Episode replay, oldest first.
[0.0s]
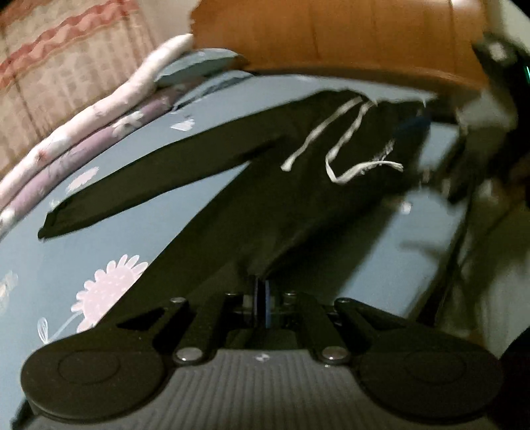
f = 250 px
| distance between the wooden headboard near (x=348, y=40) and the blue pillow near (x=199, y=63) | 63cm |
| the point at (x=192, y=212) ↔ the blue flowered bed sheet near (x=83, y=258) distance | 22cm |
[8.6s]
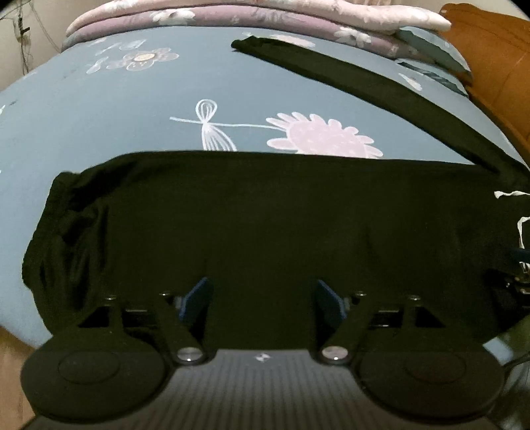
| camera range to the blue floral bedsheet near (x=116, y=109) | 27cm |
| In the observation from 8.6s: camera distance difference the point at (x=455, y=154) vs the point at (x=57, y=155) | 11cm |
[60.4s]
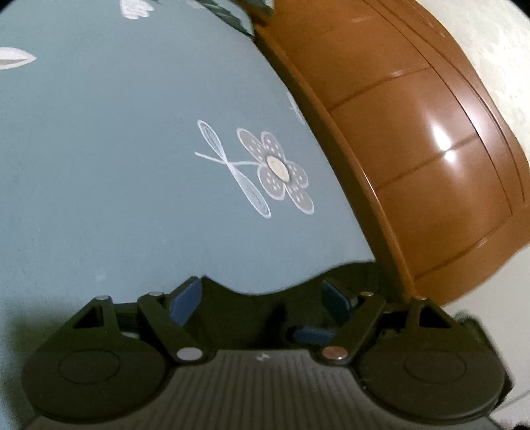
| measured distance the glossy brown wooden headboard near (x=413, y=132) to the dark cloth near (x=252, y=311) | 60cm |
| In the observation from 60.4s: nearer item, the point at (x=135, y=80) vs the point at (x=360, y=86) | the point at (x=135, y=80) |
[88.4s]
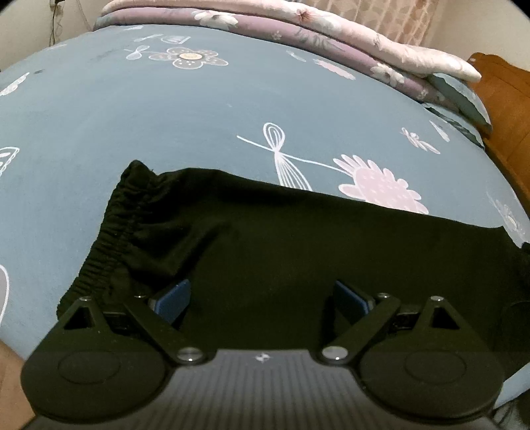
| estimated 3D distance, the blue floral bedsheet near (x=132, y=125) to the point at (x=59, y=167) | 9cm |
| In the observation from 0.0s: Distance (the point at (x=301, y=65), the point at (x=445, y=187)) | 88cm |
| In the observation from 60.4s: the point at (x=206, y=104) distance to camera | 27cm |
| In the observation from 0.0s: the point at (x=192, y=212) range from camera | 36cm |
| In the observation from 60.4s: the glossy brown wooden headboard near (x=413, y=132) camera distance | 51cm |
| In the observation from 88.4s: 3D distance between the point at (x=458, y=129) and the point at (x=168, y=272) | 124cm |
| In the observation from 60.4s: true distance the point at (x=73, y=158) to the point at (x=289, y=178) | 29cm |
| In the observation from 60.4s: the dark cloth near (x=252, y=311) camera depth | 17cm |
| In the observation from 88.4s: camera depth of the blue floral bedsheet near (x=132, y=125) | 23cm |
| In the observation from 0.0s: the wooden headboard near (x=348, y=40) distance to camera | 60cm |
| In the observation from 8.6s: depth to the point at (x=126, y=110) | 27cm |
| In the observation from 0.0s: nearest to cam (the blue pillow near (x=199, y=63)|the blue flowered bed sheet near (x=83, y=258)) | the blue flowered bed sheet |
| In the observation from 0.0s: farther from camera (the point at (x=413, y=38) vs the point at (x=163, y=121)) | the point at (x=163, y=121) |
